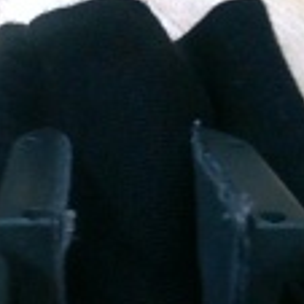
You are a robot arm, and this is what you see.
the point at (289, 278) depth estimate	3.0 in
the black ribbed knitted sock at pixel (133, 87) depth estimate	4.0 in
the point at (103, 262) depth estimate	3.5 in
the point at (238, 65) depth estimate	4.3 in
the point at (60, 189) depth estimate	3.1 in
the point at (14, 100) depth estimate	4.1 in
